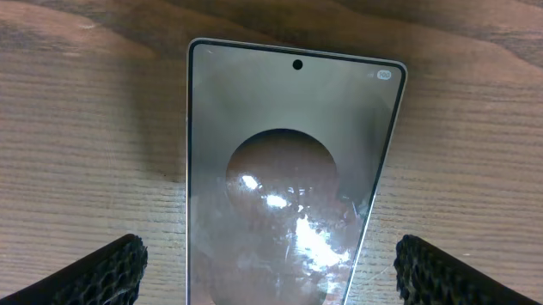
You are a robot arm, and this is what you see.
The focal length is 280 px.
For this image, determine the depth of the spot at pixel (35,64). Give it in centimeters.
10.5 centimeters
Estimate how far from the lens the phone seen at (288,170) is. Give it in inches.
4.3 inches
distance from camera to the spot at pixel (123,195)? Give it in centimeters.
12.5 centimeters
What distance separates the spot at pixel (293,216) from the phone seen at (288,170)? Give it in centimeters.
2.1 centimeters
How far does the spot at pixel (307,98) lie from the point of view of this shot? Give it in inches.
3.9 inches
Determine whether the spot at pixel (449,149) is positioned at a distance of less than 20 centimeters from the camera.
yes
